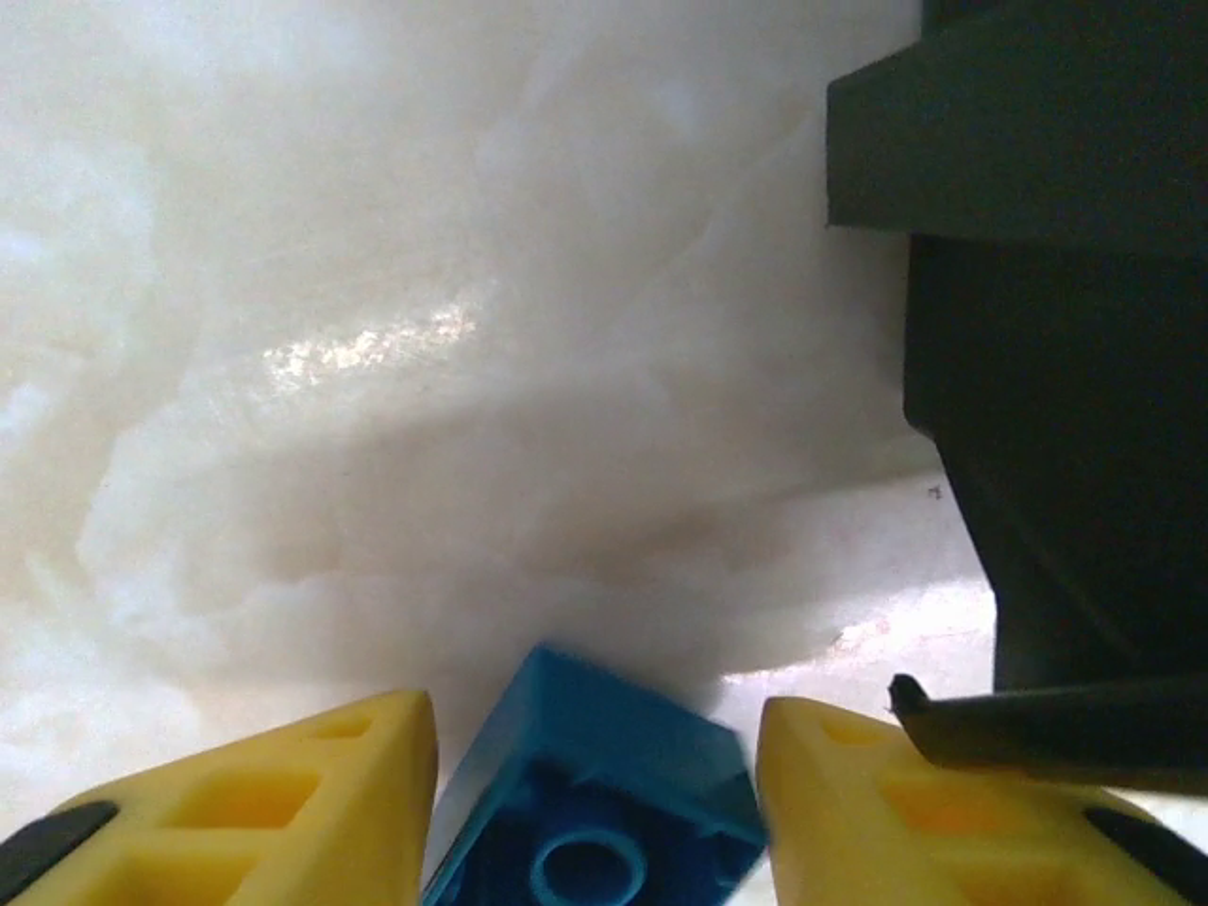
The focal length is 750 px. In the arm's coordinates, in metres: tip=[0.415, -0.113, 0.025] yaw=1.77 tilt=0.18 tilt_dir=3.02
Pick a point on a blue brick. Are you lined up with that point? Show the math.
Blue brick: at (595, 812)
Spot straight below the gripper: (597, 730)
Offset right in the picture ≈ -0.001 m
Offset up in the picture ≈ -0.002 m
Picture right, in the arm's axes = (cos(yaw), sin(yaw)) = (cos(1.77), sin(1.77)) = (-0.198, 0.980)
Picture up, in the arm's axes = (-sin(yaw), cos(yaw)) = (-0.980, -0.198)
Move = offset right × picture right + offset up × picture up = -0.001 × (-0.198, 0.980) + (-0.002) × (-0.980, -0.198) = (0.002, -0.001) m
New position = tip + move = (0.415, -0.113) + (0.002, -0.001) = (0.417, -0.114) m
Distance to move = √(0.002² + (-0.001)²) = 0.002 m
Lined up (within 0.02 m)? 0.002 < 0.02, so yes
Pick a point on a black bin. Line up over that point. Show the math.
Black bin: at (1057, 378)
Spot straight below the gripper: (597, 730)
Offset right in the picture ≈ 0.035 m
Offset up in the picture ≈ 0.049 m
Picture right, in the arm's axes = (cos(yaw), sin(yaw)) = (cos(1.77), sin(1.77)) = (-0.198, 0.980)
Picture up, in the arm's axes = (-sin(yaw), cos(yaw)) = (-0.980, -0.198)
Move = offset right × picture right + offset up × picture up = 0.035 × (-0.198, 0.980) + 0.049 × (-0.980, -0.198) = (-0.055, 0.025) m
New position = tip + move = (0.415, -0.113) + (-0.055, 0.025) = (0.360, -0.088) m
Distance to move = √((-0.055)² + 0.025²) = 0.060 m
Already lined up (within 0.02 m)? 0.060 ≥ 0.02, so no
